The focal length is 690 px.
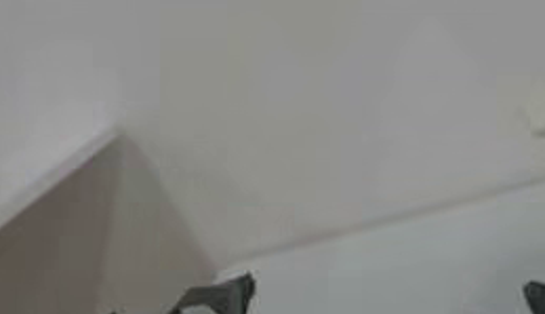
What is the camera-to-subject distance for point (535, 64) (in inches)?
28.26

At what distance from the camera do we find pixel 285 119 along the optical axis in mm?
806

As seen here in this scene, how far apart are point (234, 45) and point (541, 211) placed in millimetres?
383

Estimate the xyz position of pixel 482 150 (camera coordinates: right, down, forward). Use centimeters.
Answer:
(23.9, -0.7, 76.1)

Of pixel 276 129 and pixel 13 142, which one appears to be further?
pixel 13 142

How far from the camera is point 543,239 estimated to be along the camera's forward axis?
646 mm

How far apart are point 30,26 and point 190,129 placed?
221 millimetres

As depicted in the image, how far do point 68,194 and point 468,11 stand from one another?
53.2 centimetres

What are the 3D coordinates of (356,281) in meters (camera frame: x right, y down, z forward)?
(0.088, 0.126, 0.711)

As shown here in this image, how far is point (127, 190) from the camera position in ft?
2.890

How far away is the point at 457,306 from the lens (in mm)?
606

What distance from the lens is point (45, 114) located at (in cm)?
87.4

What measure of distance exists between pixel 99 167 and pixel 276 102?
0.783ft

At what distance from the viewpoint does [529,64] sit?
719mm

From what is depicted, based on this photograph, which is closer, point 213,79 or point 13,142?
point 213,79

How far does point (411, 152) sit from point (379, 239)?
104mm

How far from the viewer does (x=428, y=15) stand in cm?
73.0

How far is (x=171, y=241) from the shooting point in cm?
88.9

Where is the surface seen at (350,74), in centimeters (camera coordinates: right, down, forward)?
(8.9, -9.2, 77.2)

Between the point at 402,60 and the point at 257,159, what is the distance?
0.683ft
